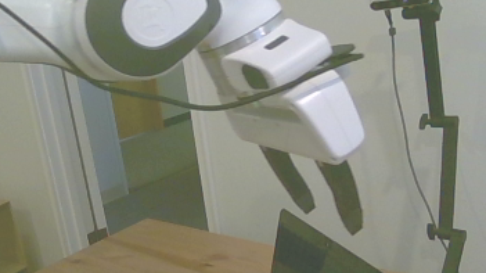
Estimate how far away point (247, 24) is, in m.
0.469
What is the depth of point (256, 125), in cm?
56.3
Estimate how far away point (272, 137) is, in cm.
54.8
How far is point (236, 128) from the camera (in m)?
0.619
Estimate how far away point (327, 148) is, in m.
0.460
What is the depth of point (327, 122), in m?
0.449
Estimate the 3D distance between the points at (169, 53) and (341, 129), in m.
0.153
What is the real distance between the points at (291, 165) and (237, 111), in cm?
8.5
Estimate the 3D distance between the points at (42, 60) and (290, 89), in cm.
23.7
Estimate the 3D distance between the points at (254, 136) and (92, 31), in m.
0.227
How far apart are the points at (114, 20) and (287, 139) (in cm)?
19.8
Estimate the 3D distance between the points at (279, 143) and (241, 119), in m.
0.065
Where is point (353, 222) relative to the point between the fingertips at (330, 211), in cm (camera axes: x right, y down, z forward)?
1.5, 0.7, -4.5
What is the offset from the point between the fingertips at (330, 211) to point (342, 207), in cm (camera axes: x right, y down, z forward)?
0.1, -1.0, -5.9
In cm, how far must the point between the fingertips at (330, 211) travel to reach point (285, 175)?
6.2
